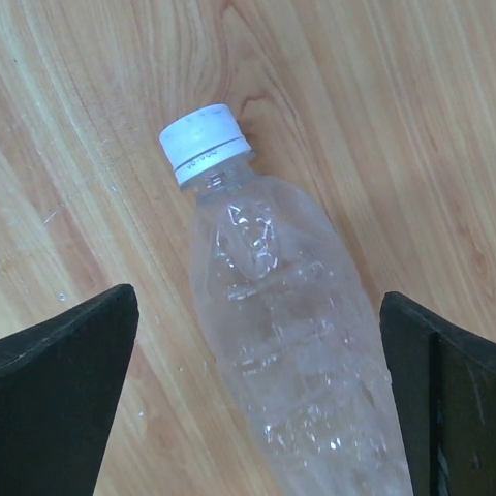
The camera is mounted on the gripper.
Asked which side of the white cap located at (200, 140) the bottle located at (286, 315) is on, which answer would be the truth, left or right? Right
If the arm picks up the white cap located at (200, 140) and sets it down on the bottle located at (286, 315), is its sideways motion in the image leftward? No
